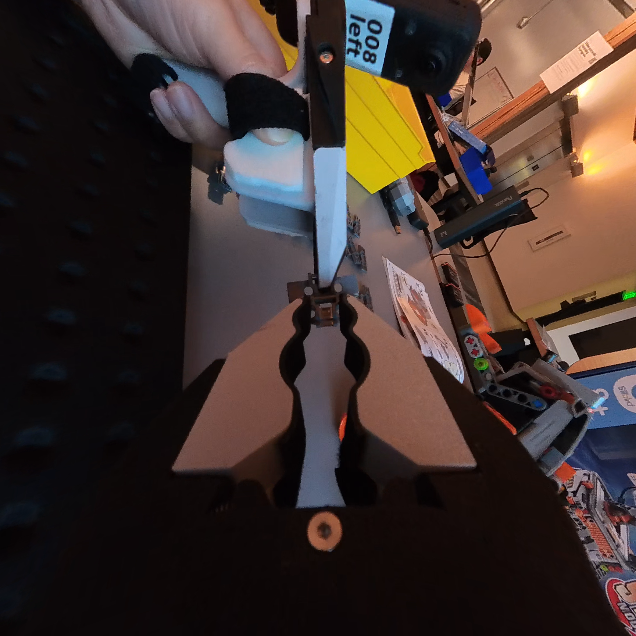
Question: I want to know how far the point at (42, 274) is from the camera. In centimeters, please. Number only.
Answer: 11.6

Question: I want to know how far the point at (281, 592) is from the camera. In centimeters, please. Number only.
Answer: 4.3

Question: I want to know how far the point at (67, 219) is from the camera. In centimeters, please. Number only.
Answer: 13.0

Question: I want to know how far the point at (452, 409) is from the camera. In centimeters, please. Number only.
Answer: 7.5

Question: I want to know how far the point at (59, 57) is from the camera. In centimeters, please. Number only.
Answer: 15.7

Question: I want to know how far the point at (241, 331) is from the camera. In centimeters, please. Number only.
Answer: 19.7

